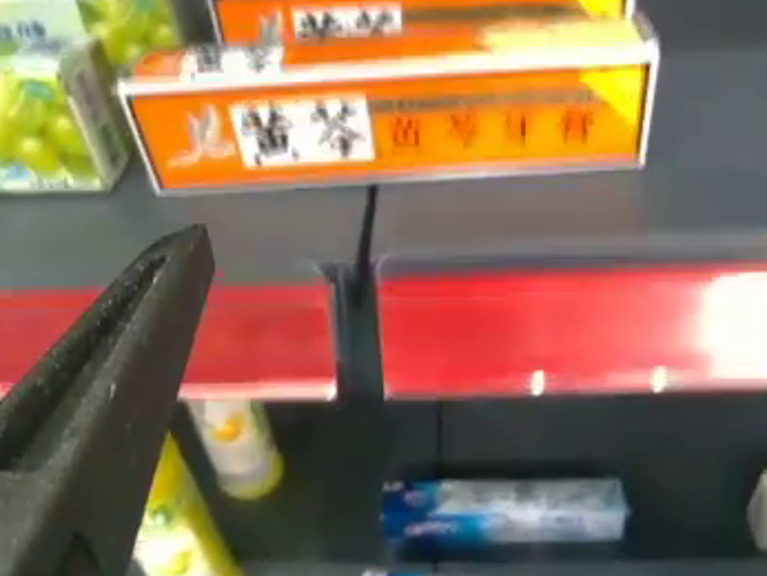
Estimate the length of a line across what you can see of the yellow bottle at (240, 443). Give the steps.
True span ~ 5.2 cm
Edge pixels: (209, 455), (269, 432)
Span in the image = sqrt((269 - 209)**2 + (455 - 432)**2) = 64 px
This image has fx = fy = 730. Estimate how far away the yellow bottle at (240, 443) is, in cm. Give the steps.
Distance from the camera = focal length * true span / span in the image = 730 * 5.2 / 64 = 59.3 cm
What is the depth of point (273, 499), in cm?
63.5
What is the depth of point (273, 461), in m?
0.630
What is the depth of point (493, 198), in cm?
25.7
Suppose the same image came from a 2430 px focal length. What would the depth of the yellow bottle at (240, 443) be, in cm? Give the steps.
Distance from the camera = focal length * true span / span in the image = 2430 * 5.2 / 64 = 197.4 cm
